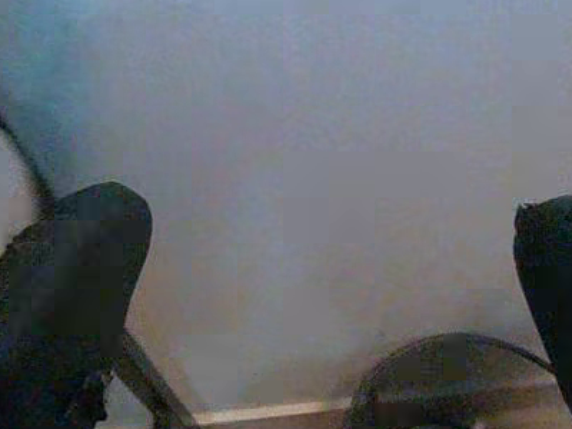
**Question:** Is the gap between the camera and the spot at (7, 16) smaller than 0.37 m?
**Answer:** yes

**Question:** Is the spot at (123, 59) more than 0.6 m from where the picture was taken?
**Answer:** no

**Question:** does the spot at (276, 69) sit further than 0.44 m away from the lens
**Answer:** no

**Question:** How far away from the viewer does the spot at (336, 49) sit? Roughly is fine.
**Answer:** 0.28 m from the camera.

